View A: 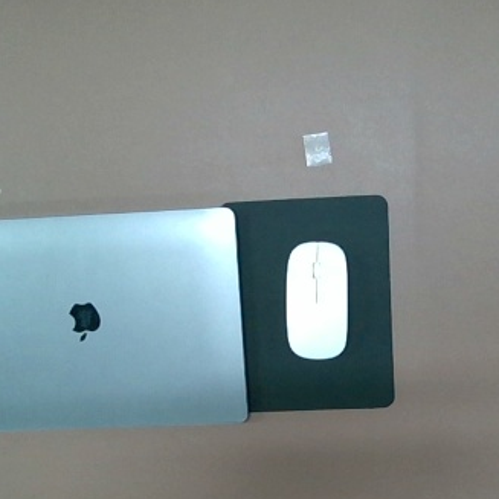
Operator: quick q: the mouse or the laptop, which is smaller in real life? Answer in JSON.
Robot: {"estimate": "mouse"}
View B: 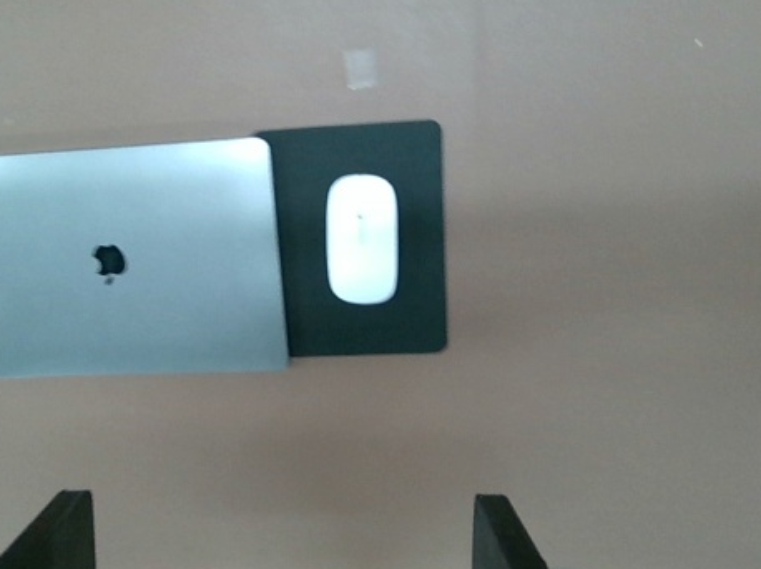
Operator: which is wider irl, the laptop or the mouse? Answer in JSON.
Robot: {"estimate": "laptop"}
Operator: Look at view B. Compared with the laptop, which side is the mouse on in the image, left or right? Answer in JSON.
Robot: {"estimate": "right"}
